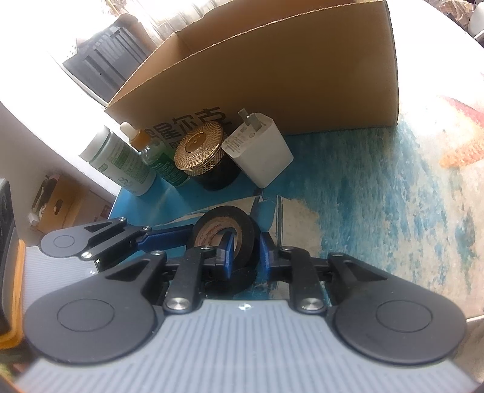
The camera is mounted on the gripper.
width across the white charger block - 0.057 m
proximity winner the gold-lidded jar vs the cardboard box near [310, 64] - the cardboard box
